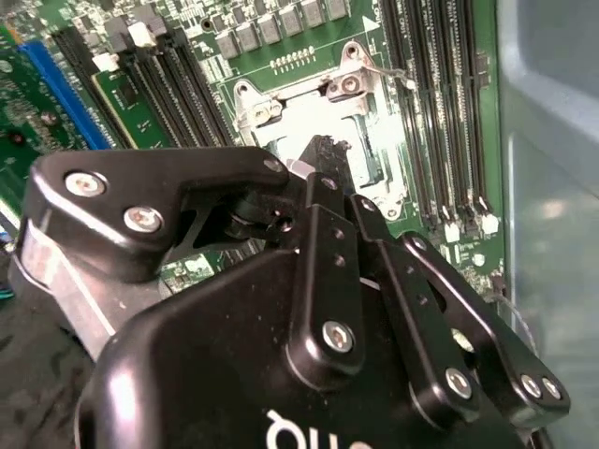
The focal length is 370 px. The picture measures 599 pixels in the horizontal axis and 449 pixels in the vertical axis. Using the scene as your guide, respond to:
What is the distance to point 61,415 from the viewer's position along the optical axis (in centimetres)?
23.9

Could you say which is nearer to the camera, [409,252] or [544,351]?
[409,252]

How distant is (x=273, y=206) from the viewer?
11.8 centimetres

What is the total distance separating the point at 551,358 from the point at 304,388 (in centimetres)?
20.4

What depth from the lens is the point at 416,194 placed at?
211mm

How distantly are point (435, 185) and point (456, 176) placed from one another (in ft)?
0.038

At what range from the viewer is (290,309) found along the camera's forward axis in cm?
7.8

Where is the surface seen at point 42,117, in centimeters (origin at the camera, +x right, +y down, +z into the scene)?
(-11.6, -4.8, 16.7)

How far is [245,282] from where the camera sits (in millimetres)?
78

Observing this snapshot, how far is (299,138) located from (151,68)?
0.256ft

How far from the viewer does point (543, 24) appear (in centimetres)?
13.8

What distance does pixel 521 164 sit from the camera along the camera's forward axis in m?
0.180

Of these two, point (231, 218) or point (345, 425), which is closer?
point (345, 425)

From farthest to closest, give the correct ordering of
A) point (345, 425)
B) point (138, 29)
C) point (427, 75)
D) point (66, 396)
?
1. point (66, 396)
2. point (427, 75)
3. point (138, 29)
4. point (345, 425)

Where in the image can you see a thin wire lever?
(383, 71)

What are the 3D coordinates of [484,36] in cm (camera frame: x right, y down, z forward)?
(8.3, -8.3, 16.4)

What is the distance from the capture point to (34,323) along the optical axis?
0.244 m
